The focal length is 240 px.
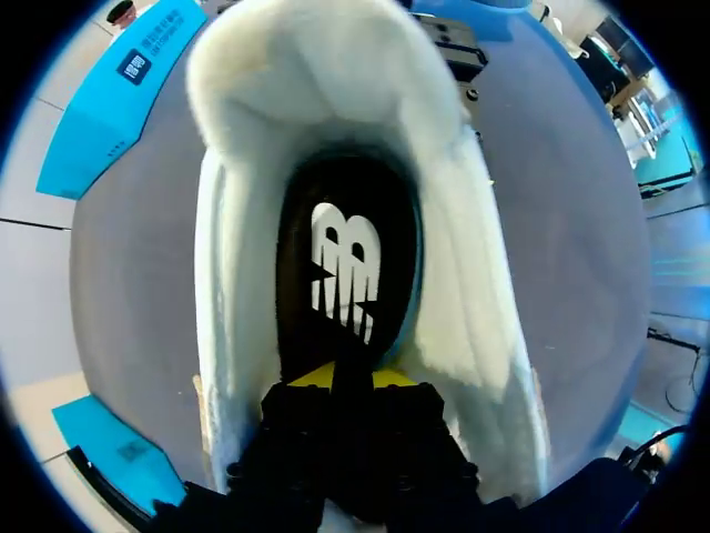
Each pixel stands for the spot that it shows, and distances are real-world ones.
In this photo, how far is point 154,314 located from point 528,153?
13.57 inches

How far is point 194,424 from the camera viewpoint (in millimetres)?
151

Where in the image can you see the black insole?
[345,245]

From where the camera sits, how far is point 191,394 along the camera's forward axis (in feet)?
0.496

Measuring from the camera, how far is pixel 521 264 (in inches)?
4.99

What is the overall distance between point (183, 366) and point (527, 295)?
274mm

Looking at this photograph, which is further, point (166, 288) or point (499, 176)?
point (166, 288)

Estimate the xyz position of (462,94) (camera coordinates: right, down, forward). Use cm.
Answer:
(8.6, -14.0, 13.1)

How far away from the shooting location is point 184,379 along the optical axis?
0.498 feet

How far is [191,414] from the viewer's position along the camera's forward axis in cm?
15.2

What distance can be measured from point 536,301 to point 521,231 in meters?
0.049

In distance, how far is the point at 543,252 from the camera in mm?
125

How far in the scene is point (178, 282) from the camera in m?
0.153

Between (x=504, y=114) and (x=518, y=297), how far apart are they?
143 millimetres

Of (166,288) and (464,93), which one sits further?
(166,288)

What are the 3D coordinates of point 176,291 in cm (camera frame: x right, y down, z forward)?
(-14.5, 1.6, 15.3)

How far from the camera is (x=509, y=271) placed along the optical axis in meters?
0.128
